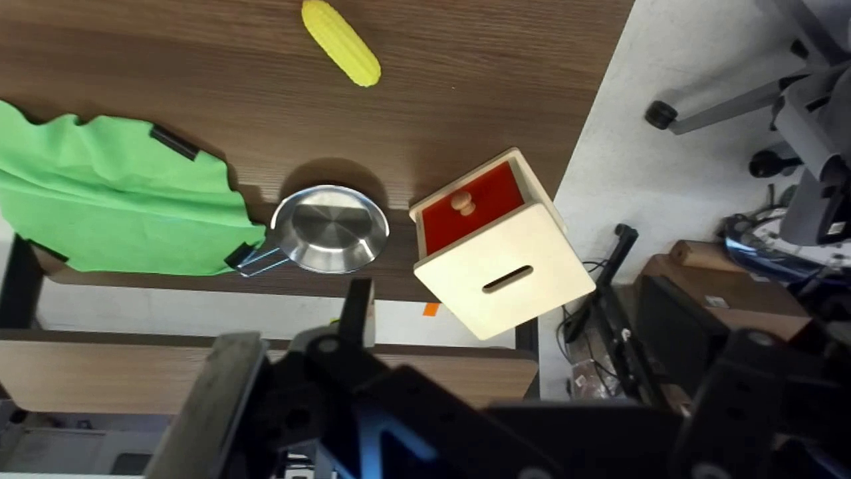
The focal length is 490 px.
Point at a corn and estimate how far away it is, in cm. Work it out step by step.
Location: (340, 44)
Edges: (326, 54), (354, 29)
Size in the image = sqrt((354 - 326)^2 + (54 - 29)^2) = 38 px
True size ≈ 3.2 cm
Depth = focal length * true size / size in the image = 490 * 3.2 / 38 = 41.3 cm
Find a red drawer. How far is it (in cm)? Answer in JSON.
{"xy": [482, 210], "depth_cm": 48.9}
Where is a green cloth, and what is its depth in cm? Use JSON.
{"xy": [127, 199], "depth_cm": 55.4}
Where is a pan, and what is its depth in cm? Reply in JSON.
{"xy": [332, 230], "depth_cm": 60.3}
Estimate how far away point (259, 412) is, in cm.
9.9
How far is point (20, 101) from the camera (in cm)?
48.6
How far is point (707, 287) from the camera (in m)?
1.499
